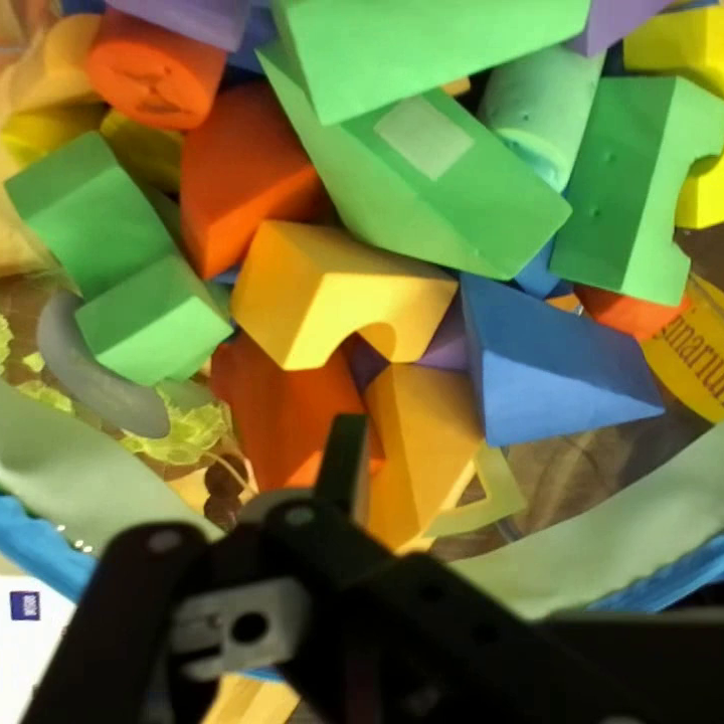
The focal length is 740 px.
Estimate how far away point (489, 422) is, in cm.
31.1
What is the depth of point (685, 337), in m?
0.350
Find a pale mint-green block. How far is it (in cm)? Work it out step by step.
Position in the image: (538, 102)
Opposite edges: (485, 92), (586, 124)
Apparent size = √((586 - 485)² + (124 - 92)²) = 106 px
Real size ≈ 3.8 cm
Depth = focal length · real size / apparent size = 740 · 3.8 / 106 = 26.5 cm
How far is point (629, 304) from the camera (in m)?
0.321
